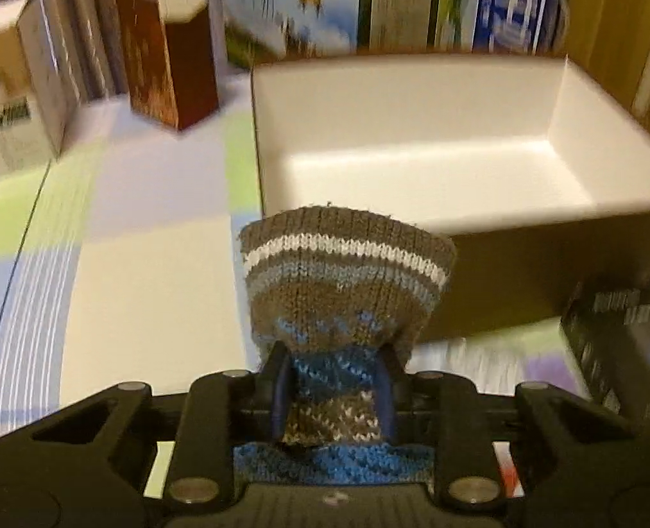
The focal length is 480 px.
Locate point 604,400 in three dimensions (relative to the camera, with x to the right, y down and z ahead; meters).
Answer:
(0.192, 0.097, 0.282)

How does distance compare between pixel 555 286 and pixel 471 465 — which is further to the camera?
pixel 555 286

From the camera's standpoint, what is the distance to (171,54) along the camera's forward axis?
0.454 m

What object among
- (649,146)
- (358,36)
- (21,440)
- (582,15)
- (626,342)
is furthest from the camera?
(582,15)

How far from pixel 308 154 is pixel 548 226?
286 mm

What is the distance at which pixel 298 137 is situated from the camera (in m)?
0.472

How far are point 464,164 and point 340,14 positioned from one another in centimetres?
20.2

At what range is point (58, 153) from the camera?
1.634ft

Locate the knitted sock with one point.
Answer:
[341, 279]

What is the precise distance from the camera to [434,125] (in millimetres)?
484

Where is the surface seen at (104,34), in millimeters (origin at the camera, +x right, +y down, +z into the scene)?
(-663, -673, 1204)

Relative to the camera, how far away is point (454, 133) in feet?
1.627

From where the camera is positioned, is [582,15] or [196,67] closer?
[196,67]

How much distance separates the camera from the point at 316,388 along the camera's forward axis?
5.01 inches

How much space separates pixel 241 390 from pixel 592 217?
0.826 ft

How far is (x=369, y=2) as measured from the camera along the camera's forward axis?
16.17 inches

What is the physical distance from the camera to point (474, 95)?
46.3cm

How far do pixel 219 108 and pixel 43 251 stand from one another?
284mm
